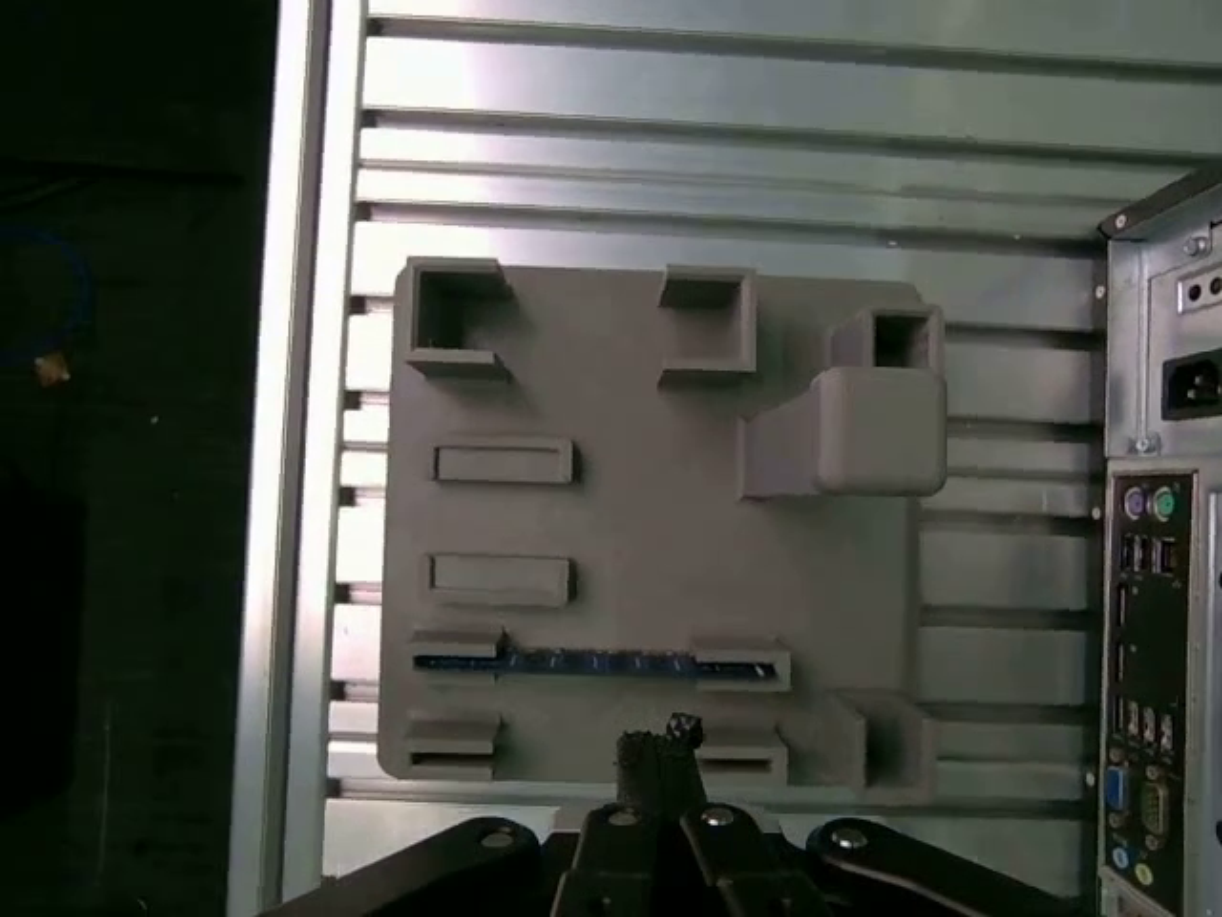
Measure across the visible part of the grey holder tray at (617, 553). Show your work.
Physical size ≈ 21.4 cm
Edges: (388, 519), (912, 539)
Size in the image = √((912 - 388)² + (539 - 519)²) = 524 px
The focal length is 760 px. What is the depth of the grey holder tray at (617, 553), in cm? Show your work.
Distance from the camera = focal length · physical size / size in the image = 760 · 21.4 / 524 = 31.0 cm
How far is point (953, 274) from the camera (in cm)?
31.9
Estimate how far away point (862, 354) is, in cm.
27.3
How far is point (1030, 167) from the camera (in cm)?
32.1
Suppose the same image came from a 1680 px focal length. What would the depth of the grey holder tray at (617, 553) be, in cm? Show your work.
Distance from the camera = focal length · physical size / size in the image = 1680 · 21.4 / 524 = 68.6 cm
